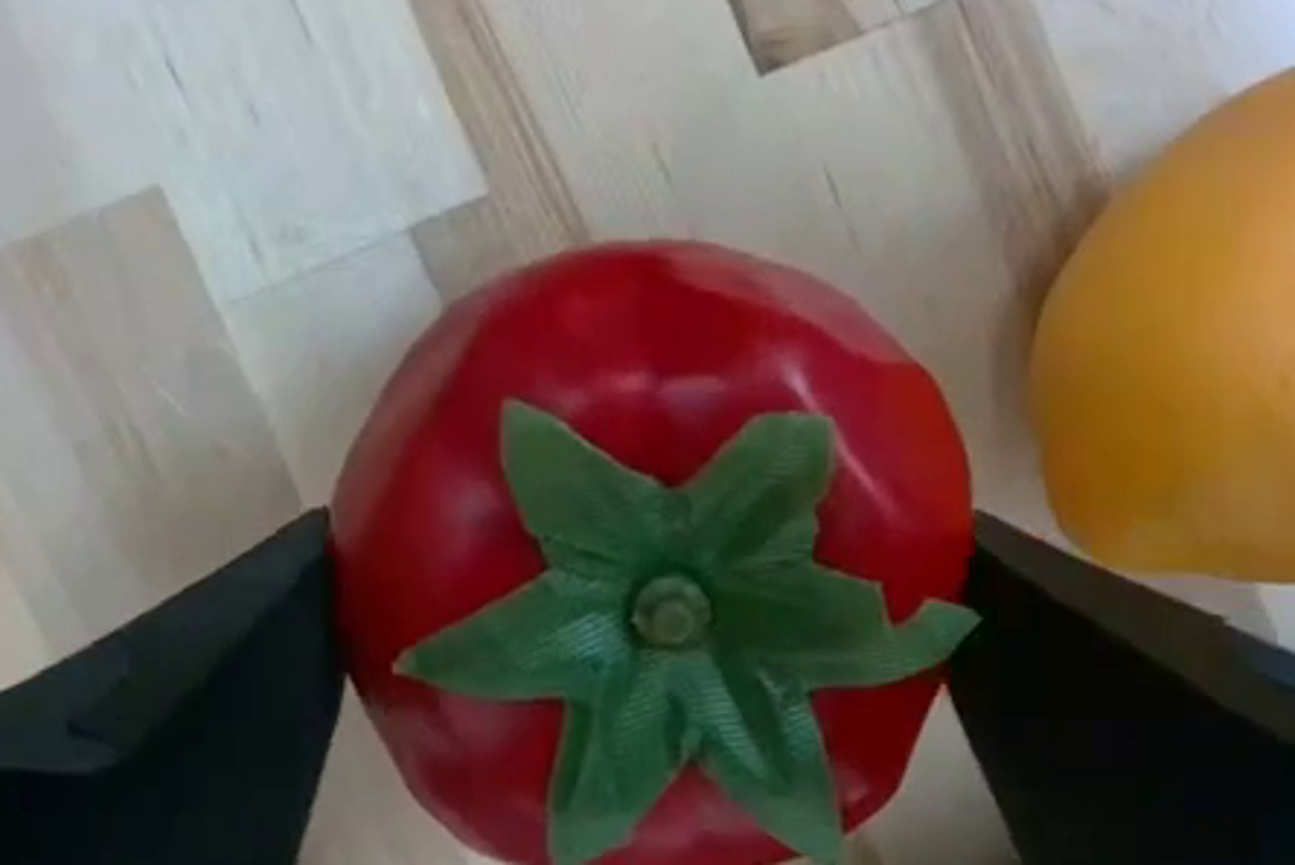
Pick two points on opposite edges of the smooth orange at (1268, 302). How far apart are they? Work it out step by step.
Physical size ≈ 6.0 cm
Edges: (1268, 80), (1268, 581)
Size in the image = 581 − 80 = 501 px
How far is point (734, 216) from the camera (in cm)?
14.1
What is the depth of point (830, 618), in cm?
7.9
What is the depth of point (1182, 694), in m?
0.069
